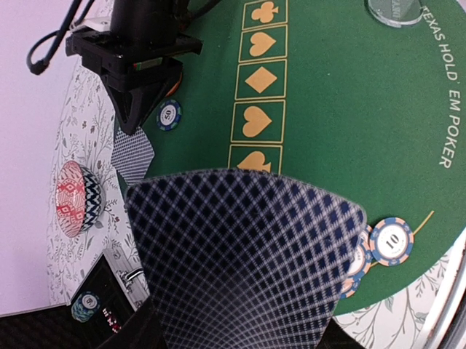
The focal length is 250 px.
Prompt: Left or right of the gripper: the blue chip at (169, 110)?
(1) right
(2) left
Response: (2)

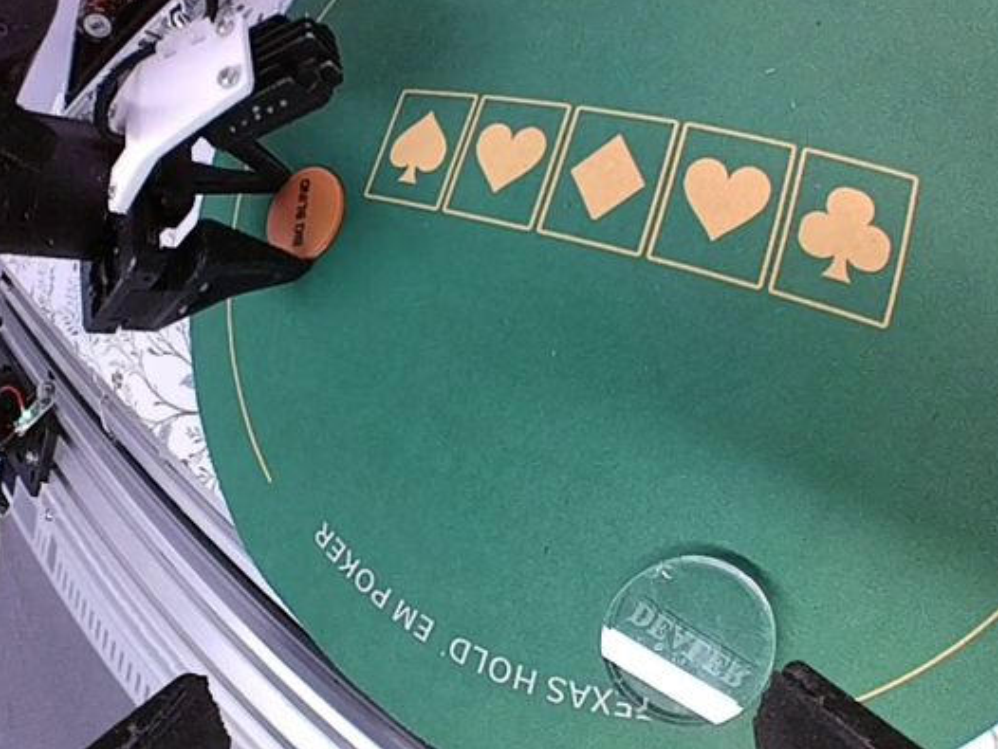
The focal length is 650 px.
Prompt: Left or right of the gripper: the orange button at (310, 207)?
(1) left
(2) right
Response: (1)

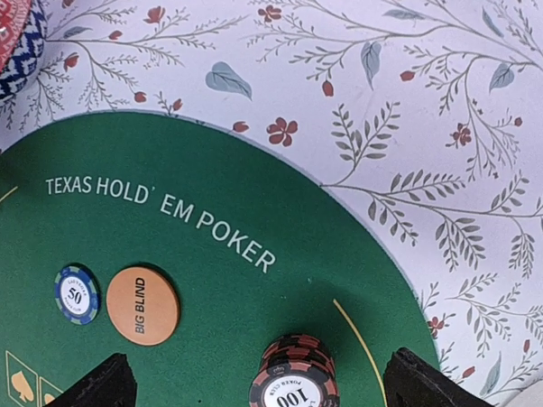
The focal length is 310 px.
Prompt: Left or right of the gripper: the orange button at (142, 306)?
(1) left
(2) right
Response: (1)

